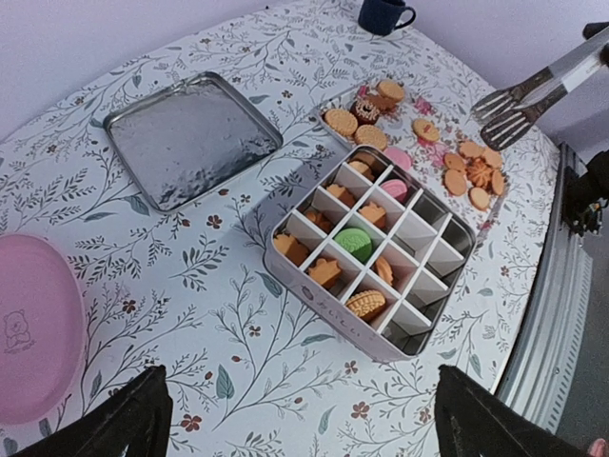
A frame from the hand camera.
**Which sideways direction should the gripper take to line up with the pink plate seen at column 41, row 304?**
left

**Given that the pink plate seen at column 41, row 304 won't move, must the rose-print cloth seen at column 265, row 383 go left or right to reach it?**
left

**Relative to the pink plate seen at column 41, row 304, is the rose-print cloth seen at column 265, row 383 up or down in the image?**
down

